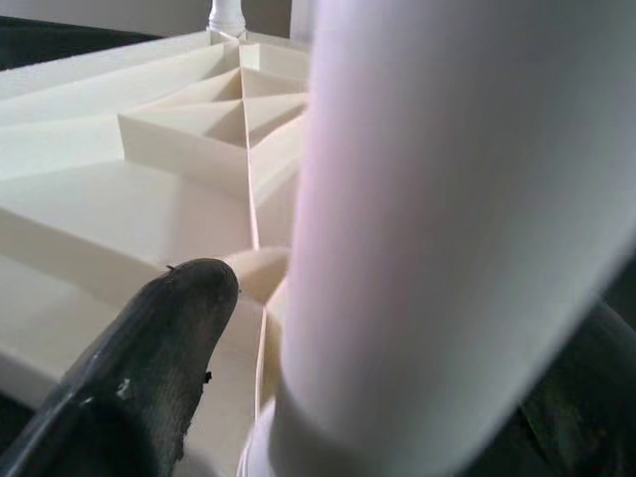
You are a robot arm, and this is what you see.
Input: Please give distance of the point at (183, 409) from the point at (186, 304). Use centimeters.
Output: 1.8 cm
Input: In this photo, does the point at (183, 409) lie less than 10 cm from the point the shot was taken from?
Output: yes
Input: Give me the range from the camera to the point at (567, 392). Use centimeters.
Output: 6.3 cm
Input: What is the distance between the point at (452, 262) and the point at (567, 392), measured point to point? Use centimeters.
Output: 3.2 cm
Input: What is the Euclidean distance between the point at (304, 399) and the point at (460, 454)? Use centimeters.
Output: 2.6 cm
